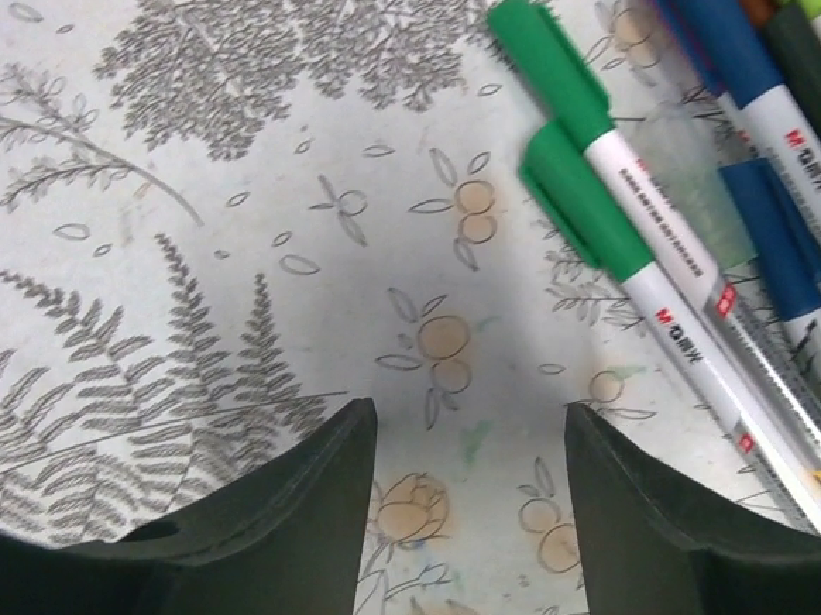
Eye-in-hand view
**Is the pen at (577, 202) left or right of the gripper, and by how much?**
The TCP must translate sideways to align with the pen at (577, 202), by 25 millimetres to the right.

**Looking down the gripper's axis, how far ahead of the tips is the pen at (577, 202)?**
To be level with the pen at (577, 202), the gripper must still advance 38 millimetres.

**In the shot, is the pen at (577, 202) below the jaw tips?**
No.

